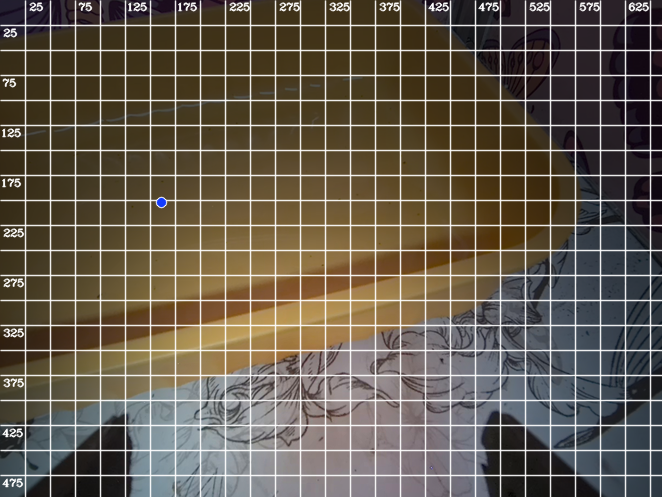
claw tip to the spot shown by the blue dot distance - 8 inches
